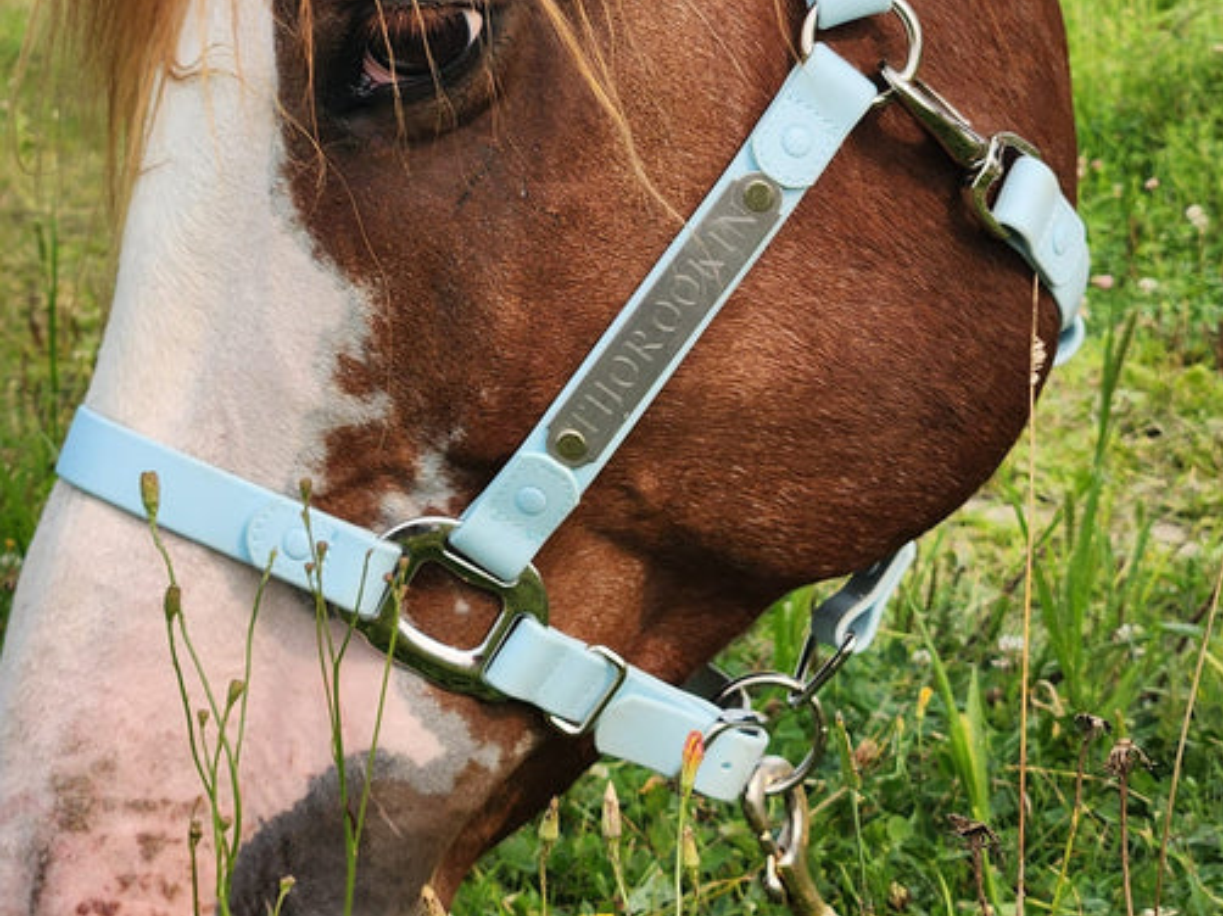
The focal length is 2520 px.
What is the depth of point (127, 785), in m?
0.740
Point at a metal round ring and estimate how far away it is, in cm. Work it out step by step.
Location: (907, 30)
Edges: (797, 35), (922, 42)
Apparent span = sqrt((922 - 797)^2 + (42 - 35)^2) = 125 px
Physical span ≈ 4.0 cm
Depth = focal length * physical span / apparent span = 2520 * 4.0 / 125 = 80.6 cm
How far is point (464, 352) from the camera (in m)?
0.767
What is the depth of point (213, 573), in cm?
76.3
